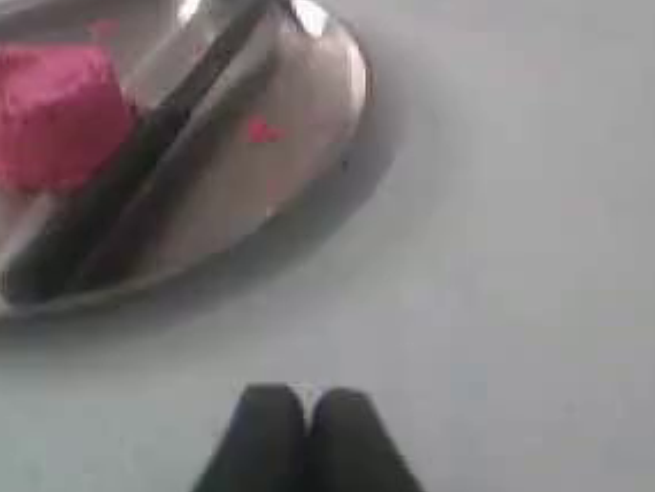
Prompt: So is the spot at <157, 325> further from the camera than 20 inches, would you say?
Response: no

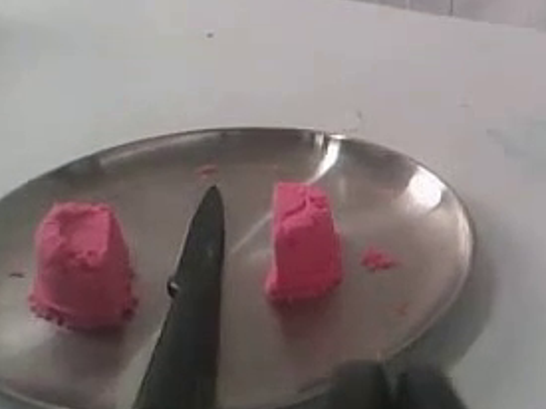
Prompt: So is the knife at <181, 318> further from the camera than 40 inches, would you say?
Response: no

